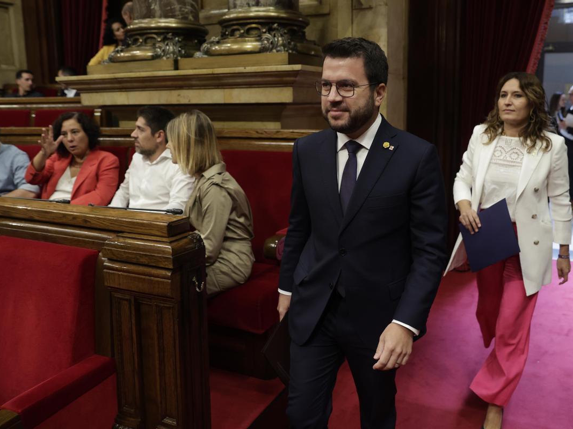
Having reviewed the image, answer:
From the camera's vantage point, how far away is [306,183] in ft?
5.77

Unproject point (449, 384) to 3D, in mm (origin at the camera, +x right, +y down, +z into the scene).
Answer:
(831, 868, 2956)

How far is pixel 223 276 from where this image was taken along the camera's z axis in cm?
276

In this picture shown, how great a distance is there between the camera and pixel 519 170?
8.35 feet

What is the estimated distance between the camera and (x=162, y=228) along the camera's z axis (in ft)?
5.80

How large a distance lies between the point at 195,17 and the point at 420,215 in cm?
339

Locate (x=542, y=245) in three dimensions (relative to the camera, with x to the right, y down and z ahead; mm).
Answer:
(1117, 137, 2529)

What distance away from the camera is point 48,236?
6.56 feet

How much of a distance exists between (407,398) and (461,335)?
0.92m

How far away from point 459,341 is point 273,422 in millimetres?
1439

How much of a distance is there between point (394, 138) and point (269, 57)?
2.34 m

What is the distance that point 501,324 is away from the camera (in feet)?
8.42

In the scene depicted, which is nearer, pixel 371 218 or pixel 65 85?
pixel 371 218

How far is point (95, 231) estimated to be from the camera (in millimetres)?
1928

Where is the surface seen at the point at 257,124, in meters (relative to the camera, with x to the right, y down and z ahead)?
(-0.20, -0.63, 4.02)

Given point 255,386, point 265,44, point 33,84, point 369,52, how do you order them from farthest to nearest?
point 33,84 > point 265,44 > point 255,386 > point 369,52

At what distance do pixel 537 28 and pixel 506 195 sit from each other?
87.0 inches

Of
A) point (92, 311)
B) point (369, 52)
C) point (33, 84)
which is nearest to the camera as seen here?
point (369, 52)

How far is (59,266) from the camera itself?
183 cm

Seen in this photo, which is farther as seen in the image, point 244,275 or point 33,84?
point 33,84

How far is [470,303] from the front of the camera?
4103 millimetres

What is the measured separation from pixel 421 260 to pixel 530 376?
5.94 feet

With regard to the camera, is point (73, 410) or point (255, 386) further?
point (255, 386)
